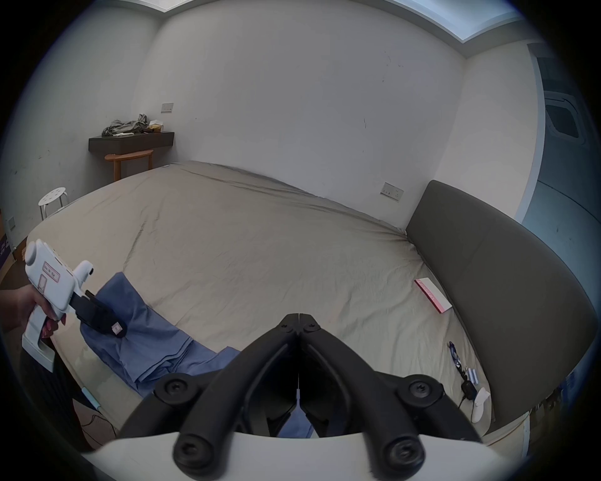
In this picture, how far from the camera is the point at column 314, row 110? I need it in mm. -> About 1044 mm.
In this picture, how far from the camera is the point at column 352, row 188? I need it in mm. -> About 1286 mm.
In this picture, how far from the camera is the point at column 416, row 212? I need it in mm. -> About 1203 mm.
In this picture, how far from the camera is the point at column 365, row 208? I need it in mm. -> About 1340 mm.
